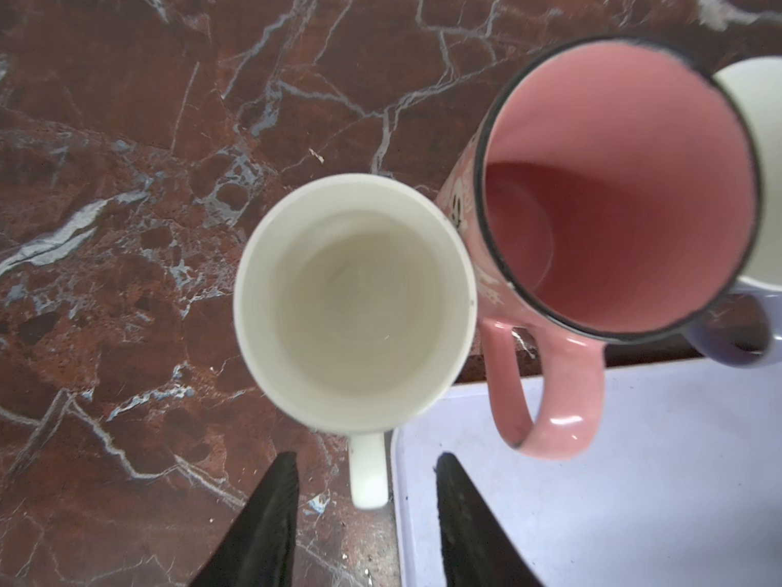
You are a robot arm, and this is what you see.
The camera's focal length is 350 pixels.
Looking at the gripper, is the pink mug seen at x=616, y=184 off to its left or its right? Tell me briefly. Easy: right.
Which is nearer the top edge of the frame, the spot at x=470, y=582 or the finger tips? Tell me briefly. The finger tips are closer to the top edge than the spot at x=470, y=582.
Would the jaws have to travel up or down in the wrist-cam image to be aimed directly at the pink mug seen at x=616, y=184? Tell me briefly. In the picture, up.
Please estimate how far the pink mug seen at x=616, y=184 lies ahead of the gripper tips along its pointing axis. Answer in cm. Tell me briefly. Around 8.8 cm forward.
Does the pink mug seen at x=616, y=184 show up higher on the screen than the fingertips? Yes.
